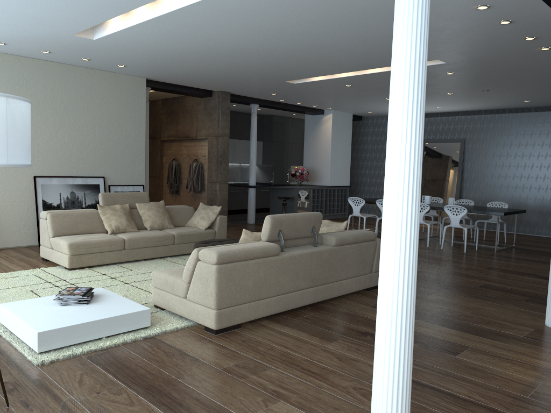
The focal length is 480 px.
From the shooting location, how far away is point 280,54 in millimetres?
6767

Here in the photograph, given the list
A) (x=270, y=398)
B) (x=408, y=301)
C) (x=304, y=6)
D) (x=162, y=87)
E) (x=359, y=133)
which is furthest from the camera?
(x=359, y=133)

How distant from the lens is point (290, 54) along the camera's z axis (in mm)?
6749

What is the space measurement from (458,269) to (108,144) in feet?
20.4

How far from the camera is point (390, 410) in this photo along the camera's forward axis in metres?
2.27

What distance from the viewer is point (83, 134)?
819cm

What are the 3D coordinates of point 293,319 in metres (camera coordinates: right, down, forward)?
(0.17, 1.05, 4.42)

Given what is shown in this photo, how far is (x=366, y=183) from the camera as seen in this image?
1444 cm

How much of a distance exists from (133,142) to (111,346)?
5.86 metres

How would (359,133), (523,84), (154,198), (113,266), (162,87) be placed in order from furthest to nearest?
1. (359,133)
2. (154,198)
3. (162,87)
4. (523,84)
5. (113,266)

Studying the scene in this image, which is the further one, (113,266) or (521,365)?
(113,266)

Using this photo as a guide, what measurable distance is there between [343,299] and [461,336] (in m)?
1.35

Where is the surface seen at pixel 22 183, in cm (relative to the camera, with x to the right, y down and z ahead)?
(-401, -36, 756)

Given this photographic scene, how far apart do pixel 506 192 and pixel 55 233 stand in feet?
33.0

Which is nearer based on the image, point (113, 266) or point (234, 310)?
point (234, 310)

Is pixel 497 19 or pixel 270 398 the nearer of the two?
pixel 270 398

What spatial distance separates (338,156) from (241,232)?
4422 mm

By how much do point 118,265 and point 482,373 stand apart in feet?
15.3

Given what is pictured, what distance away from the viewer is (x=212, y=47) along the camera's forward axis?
6462 millimetres

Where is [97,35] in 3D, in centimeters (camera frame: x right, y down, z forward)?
(-231, -222, 620)

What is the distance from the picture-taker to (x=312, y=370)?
3315 millimetres

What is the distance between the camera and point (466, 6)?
458cm

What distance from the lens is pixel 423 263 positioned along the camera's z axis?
731 centimetres
